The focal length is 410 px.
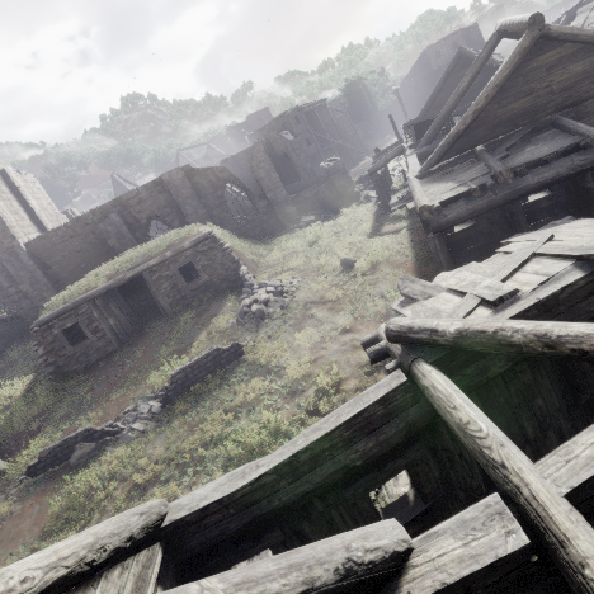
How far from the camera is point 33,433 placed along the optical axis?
17038 mm

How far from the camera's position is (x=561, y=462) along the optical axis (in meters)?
3.70

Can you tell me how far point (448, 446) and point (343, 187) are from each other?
24.6 metres

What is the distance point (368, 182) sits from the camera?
3540 cm

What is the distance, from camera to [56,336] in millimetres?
18996

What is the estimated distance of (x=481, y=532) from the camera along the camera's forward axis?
362 cm

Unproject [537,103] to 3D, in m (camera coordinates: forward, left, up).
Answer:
(10.79, -7.06, 5.69)

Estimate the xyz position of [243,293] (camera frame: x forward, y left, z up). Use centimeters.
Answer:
(1824, 231, 24)

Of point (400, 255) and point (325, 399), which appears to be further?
point (400, 255)

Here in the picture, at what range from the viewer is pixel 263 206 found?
91.2 ft

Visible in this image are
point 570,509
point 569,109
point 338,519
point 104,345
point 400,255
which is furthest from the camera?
point 104,345

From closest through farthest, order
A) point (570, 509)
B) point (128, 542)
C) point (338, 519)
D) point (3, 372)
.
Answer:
point (570, 509) < point (128, 542) < point (338, 519) < point (3, 372)

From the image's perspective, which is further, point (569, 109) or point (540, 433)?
point (569, 109)

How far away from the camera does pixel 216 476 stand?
11.0 meters

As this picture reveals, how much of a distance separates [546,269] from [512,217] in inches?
259

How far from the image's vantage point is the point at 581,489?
11.4 feet

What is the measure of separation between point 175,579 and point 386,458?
10.7ft

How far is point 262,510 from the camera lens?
20.3 ft

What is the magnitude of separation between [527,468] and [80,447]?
14.4 metres

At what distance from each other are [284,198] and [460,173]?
1777 centimetres

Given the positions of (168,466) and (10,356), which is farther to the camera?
(10,356)

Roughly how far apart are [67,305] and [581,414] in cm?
1913

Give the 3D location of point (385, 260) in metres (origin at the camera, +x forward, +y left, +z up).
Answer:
(16.04, -3.58, 1.51)
